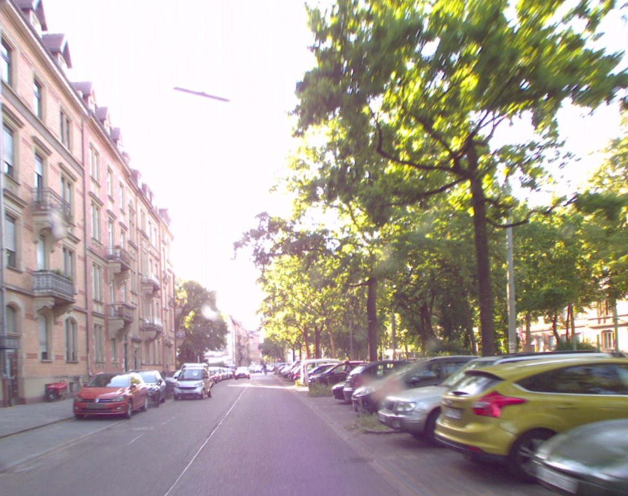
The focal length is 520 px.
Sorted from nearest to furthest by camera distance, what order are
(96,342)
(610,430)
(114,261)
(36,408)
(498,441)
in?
(610,430) → (498,441) → (36,408) → (96,342) → (114,261)

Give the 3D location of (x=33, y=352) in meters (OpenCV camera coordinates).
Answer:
(-12.05, 4.26, 20.68)

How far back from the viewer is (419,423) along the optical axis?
8636 mm

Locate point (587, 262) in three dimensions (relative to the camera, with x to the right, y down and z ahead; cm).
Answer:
(1825, 123, 3760)

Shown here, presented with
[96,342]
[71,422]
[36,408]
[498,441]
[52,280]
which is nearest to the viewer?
[498,441]

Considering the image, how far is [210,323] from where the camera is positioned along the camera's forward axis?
70420mm

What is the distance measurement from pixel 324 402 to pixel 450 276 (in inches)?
730

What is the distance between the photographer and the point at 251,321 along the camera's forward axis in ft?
196

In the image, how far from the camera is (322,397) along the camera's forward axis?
22.0 metres

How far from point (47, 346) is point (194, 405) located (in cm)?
821

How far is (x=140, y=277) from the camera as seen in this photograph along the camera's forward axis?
41.4 metres

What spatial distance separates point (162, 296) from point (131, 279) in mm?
10899

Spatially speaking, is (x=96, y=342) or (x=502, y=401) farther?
(x=96, y=342)

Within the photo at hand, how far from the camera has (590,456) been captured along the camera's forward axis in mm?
4307

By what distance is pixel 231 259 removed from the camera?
24.7m

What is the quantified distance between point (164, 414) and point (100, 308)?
16528mm

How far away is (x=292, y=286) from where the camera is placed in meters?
35.4

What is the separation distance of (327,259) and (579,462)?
22.9 meters

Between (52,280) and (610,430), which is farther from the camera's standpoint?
(52,280)

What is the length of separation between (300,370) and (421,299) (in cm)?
1007

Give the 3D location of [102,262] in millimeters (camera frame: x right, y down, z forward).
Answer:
(-13293, 806, 31719)

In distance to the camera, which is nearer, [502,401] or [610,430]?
[610,430]

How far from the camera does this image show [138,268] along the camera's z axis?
135 ft
